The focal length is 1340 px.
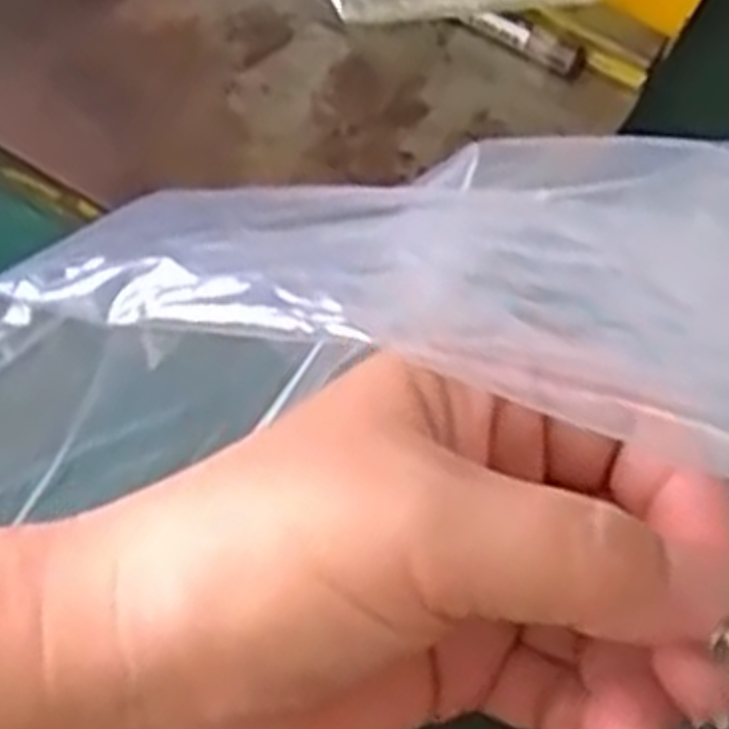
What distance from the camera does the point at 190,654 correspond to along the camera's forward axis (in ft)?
0.740

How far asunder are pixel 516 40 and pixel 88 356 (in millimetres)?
159

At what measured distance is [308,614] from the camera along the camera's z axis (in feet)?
0.730

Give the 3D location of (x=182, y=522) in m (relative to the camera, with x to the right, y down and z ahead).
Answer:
(-0.032, 0.027, 0.235)

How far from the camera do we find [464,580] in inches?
8.74

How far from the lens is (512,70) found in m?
0.376

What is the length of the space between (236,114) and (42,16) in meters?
0.062

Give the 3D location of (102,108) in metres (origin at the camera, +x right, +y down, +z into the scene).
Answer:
(-0.069, -0.067, 0.351)

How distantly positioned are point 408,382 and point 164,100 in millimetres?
141

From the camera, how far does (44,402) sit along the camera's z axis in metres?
0.287

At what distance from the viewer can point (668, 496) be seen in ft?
0.827

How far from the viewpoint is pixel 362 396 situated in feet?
0.813

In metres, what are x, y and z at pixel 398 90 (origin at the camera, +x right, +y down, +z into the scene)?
(0.009, -0.076, 0.367)

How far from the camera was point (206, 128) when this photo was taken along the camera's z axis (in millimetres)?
353

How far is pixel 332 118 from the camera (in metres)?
0.359

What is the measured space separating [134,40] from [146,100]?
0.071 feet

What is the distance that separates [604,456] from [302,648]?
7.3cm
